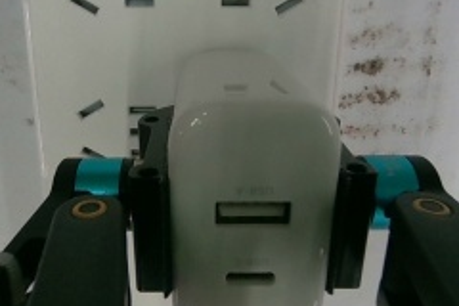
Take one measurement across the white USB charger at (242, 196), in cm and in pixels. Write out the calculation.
Real size ≈ 2.9 cm
Opposite edges: (171, 196), (335, 196)
Apparent size = 335 − 171 = 164 px
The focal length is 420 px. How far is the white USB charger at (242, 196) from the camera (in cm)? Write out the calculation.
Depth = focal length × real size / apparent size = 420 × 2.9 / 164 = 7.4 cm
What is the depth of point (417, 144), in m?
0.15
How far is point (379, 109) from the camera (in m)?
0.15
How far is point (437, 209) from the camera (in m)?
0.07
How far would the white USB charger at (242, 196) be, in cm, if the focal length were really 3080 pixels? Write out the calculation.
Depth = focal length × real size / apparent size = 3080 × 2.9 / 164 = 54.5 cm
